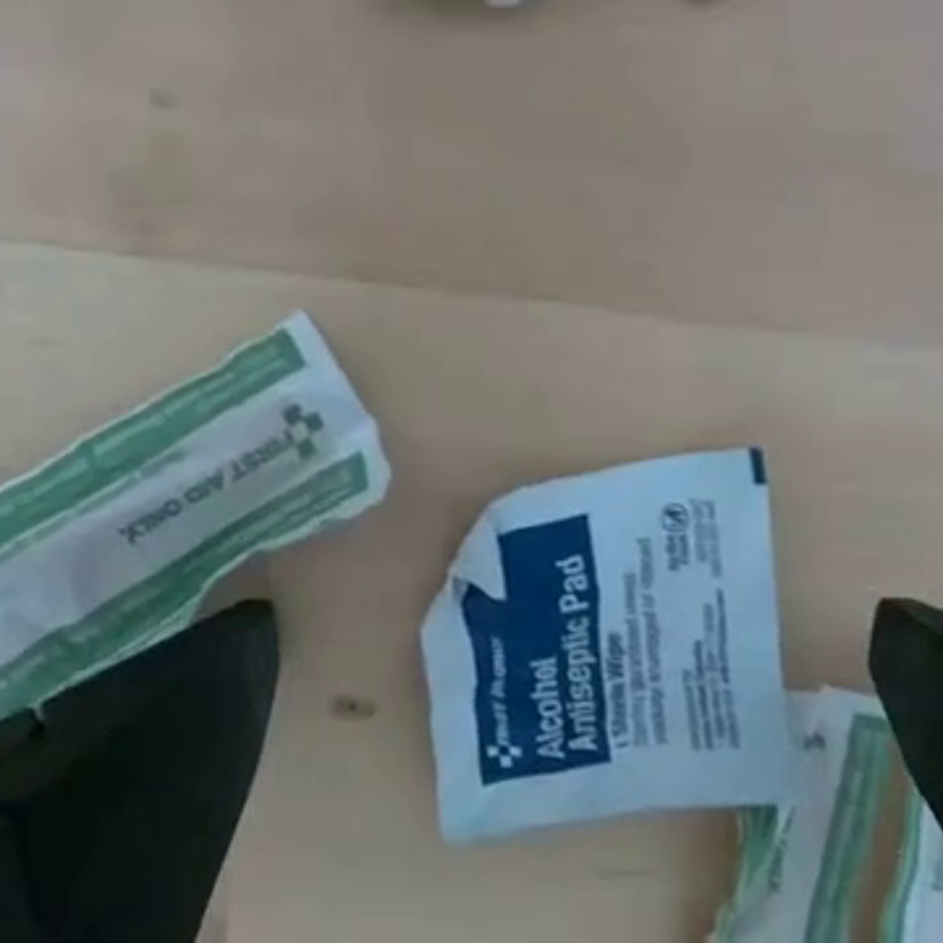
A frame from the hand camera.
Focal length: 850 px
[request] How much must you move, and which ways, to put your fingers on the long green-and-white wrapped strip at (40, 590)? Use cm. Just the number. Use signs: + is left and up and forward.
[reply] 6.4, 0.8, -0.6
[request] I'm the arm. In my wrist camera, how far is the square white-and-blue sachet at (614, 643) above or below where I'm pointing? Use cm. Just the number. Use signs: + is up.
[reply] -0.4
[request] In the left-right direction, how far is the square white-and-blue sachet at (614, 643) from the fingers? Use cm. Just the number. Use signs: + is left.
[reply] -0.6
